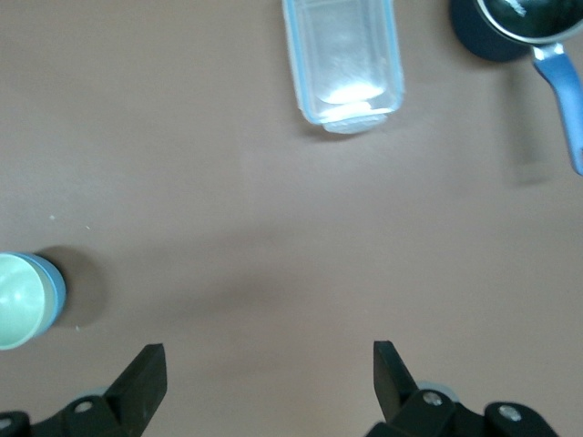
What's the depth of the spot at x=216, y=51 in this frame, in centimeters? 52.0 centimeters.
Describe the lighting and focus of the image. The lighting is soft and somewhat dim with gentle shadows, and the image is slightly blurry.
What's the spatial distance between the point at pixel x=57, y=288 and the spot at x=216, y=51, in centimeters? 42.6 centimeters.
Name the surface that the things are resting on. A plain, smooth greyish-beige surface
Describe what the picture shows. A robot gripper's two black fingers reach over a greyish-beige surface holding a clear container with a light blue rim, a pot with a blue handle, and a round blue cup or bowl with a pale green inside.
